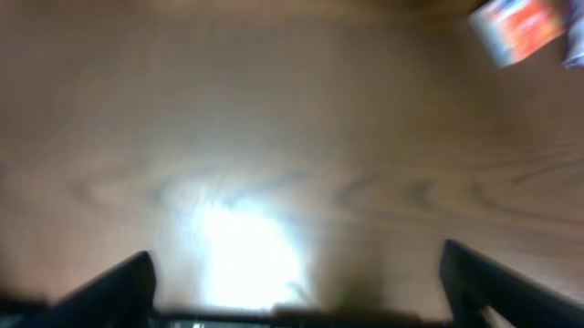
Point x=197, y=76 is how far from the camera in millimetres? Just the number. 346
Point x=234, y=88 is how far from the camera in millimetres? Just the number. 348
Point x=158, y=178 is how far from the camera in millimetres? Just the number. 366
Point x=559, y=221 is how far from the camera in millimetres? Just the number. 376
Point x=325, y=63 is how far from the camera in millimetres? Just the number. 344
